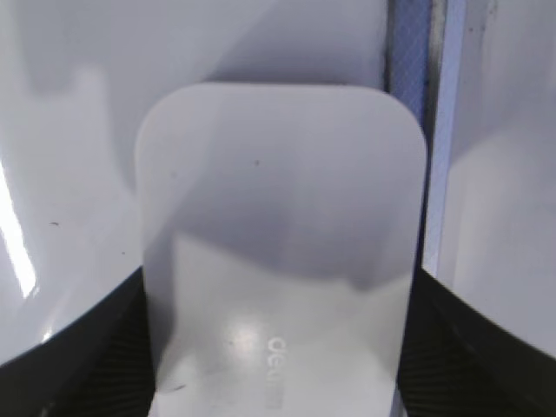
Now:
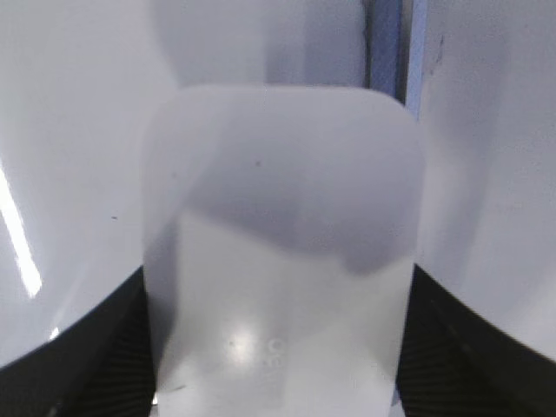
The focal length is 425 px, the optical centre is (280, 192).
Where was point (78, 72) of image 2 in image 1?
[8, 13]
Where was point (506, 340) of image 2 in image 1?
on the gripper
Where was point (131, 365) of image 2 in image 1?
on the gripper
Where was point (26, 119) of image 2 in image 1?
out of view
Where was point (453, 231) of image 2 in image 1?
[505, 234]
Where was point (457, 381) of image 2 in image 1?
on the gripper
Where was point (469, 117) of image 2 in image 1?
[533, 81]
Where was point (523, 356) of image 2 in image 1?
on the gripper
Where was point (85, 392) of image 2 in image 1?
on the gripper
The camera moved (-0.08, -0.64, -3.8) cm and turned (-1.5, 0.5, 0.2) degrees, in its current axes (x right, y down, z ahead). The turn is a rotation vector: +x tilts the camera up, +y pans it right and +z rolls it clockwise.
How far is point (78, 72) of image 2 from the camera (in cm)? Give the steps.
In image 1: (8, 13)
Lens distortion: small
With the camera's turn undone = (8, 13) rotated by (1.5, -0.5, -0.2) degrees = (-1, 0)
Shift in x = -1 - 78 = -79 px
Pixels from centre = -1 - 280 = -281 px
Depth = (focal length × move right - pixels from centre × move ahead) / shift = (425 × (-0.08) - (-281) × (-3.8)) / (-79) = (-34 - 1067.8) / (-79) = -1101.8 / (-79) = 13.9 cm
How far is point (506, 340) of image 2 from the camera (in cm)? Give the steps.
In image 1: it moves with the camera, so can't triangulate
Estimated depth ≈ 7.8 cm
